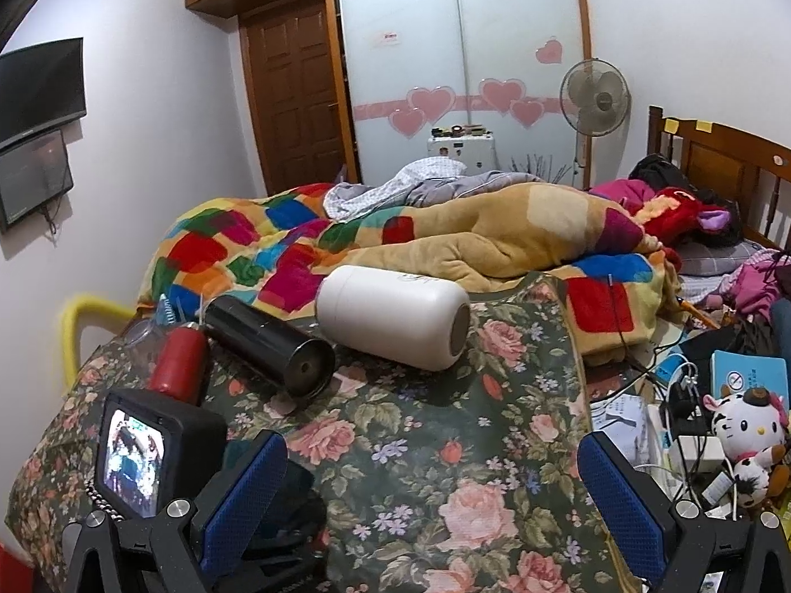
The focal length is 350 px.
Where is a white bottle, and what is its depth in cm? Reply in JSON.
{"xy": [413, 320], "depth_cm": 27.3}
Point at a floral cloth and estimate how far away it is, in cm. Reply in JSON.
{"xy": [478, 570], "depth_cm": 18.1}
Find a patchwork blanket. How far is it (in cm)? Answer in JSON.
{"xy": [270, 252], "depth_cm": 79.9}
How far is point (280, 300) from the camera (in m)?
0.58
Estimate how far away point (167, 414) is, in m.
0.11
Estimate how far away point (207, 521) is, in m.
0.06
